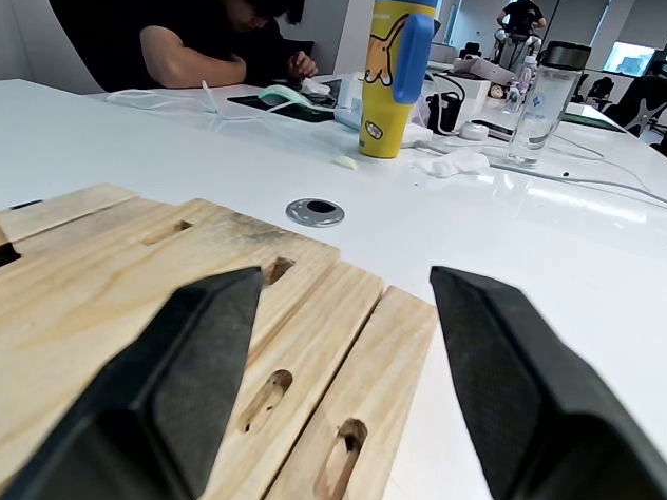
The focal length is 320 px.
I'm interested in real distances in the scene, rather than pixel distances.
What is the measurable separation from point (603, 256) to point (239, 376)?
0.376m

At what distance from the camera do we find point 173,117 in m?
0.563

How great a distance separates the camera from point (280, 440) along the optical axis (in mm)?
117

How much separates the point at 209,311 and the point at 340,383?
90 millimetres

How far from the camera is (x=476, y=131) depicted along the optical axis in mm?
702

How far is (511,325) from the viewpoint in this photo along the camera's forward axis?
6.2 cm

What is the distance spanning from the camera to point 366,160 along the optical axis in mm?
496

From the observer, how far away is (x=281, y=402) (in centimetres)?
12.9

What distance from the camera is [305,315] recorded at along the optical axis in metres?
0.172

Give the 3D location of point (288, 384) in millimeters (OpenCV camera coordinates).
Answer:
(-20, 60, 141)

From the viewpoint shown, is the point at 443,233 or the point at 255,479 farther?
the point at 443,233

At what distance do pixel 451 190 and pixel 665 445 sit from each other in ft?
1.082

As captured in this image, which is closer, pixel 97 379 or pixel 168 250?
pixel 97 379

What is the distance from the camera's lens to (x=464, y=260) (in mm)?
283

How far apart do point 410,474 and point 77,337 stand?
0.157 metres

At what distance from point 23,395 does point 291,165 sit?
1.211ft

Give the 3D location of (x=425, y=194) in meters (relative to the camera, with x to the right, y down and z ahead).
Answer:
(0.117, -0.070, 0.407)

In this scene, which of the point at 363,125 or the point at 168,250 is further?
the point at 363,125

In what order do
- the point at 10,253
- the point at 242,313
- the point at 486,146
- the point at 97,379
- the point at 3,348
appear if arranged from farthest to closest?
the point at 486,146 → the point at 10,253 → the point at 3,348 → the point at 242,313 → the point at 97,379

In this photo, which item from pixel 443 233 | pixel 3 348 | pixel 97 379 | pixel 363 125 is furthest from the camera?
pixel 363 125

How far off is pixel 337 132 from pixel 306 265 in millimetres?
474

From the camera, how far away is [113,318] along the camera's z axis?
0.153 m

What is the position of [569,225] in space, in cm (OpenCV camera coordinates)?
(27.5, -2.9, 37.4)
